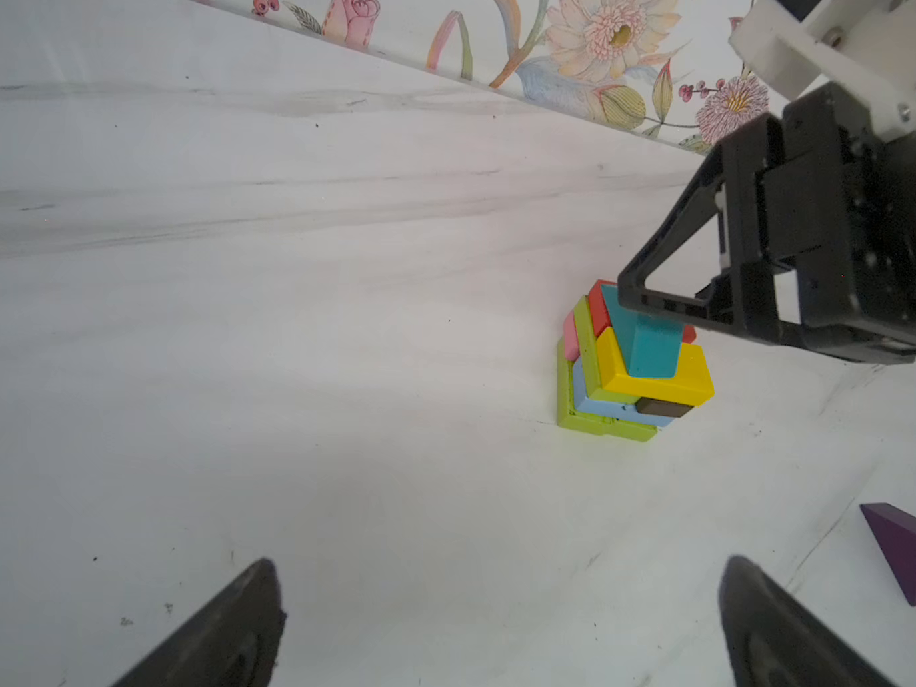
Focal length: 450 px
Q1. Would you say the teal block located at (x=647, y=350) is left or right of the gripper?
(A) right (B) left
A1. A

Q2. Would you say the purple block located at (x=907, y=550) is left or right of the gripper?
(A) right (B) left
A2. A

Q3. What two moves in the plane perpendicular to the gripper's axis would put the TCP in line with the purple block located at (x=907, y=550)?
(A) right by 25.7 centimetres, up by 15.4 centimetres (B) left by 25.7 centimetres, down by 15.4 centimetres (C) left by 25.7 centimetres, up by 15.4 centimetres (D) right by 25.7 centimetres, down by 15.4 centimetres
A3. D

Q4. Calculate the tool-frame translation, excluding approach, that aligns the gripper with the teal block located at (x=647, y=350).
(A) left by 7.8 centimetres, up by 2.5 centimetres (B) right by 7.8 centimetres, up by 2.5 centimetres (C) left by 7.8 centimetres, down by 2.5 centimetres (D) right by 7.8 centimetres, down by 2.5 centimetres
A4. D

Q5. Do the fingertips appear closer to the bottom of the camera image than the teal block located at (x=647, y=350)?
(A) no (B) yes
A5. B

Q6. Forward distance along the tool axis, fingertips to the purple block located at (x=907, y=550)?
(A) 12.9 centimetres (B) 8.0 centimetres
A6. A

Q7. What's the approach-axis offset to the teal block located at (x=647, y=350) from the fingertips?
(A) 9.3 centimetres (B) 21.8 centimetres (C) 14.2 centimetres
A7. C

